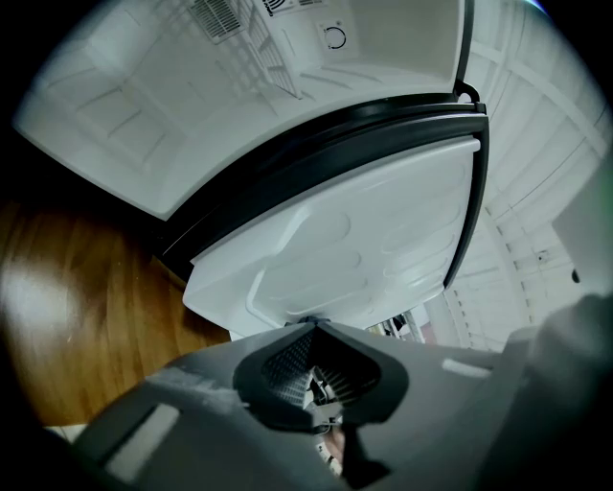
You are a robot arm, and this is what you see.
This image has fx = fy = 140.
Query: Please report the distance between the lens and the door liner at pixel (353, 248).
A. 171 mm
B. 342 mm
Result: A. 171 mm
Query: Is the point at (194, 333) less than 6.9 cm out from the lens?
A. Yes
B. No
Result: B. No
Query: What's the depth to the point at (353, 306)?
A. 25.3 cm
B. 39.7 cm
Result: A. 25.3 cm
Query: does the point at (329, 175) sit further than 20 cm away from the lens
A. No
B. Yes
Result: A. No
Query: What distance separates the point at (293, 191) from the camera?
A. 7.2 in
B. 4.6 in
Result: B. 4.6 in
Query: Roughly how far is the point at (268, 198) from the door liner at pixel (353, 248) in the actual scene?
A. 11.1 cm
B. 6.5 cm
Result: A. 11.1 cm
